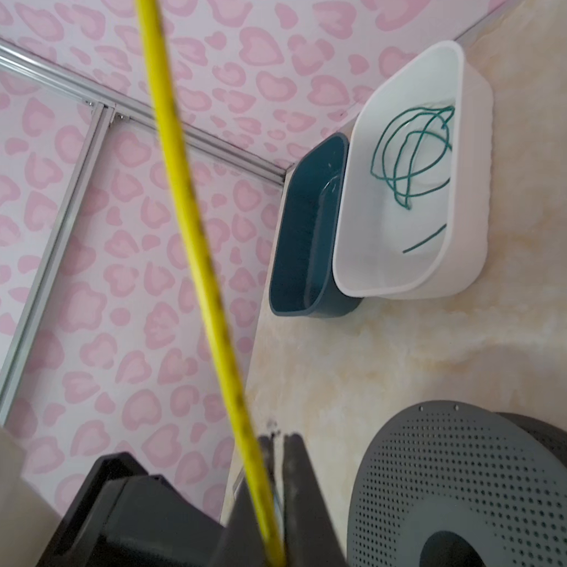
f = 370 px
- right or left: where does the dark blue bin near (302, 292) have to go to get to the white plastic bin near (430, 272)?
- Right
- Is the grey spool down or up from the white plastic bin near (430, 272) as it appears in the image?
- Down
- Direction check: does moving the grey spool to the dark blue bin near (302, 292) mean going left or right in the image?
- Left
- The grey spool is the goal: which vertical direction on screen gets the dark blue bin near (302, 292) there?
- Down
